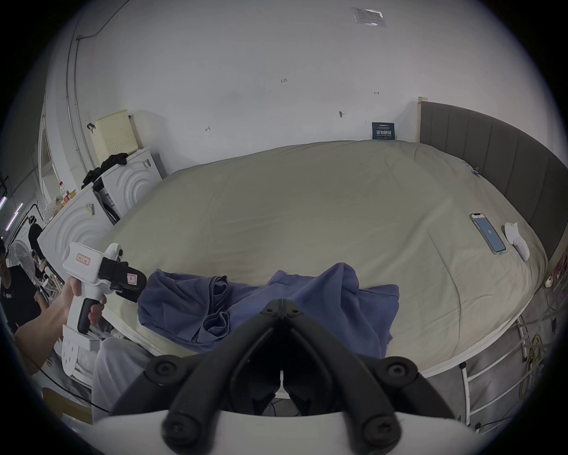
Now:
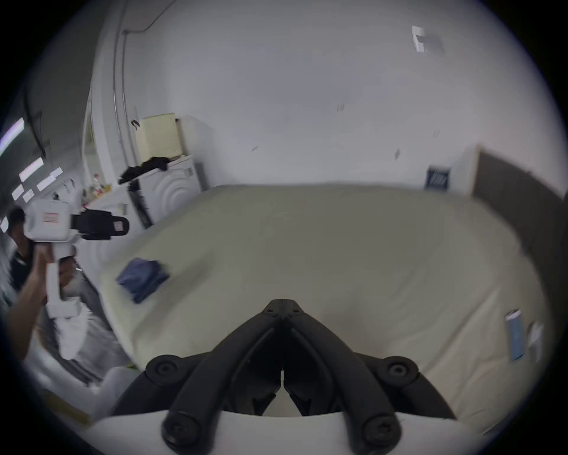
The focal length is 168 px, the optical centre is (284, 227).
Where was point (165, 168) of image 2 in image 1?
[125, 162]
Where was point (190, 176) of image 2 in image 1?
[149, 167]
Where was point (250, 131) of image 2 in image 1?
[201, 113]
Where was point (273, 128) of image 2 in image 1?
[223, 107]
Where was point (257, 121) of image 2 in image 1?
[207, 103]
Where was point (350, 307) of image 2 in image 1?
[305, 221]
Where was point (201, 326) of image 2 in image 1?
[177, 268]
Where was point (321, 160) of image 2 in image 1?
[270, 128]
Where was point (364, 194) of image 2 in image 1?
[311, 150]
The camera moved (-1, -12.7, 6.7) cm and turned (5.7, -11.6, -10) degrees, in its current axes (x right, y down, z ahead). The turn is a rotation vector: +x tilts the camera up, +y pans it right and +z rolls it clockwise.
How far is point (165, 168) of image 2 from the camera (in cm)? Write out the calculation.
Same point in image 1: (125, 162)
Lens distortion: too large to triangulate
Estimated depth ≈ 101.1 cm
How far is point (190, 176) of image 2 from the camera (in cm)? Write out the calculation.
Same point in image 1: (149, 167)
Lens distortion: too large to triangulate
Estimated depth ≈ 126.8 cm
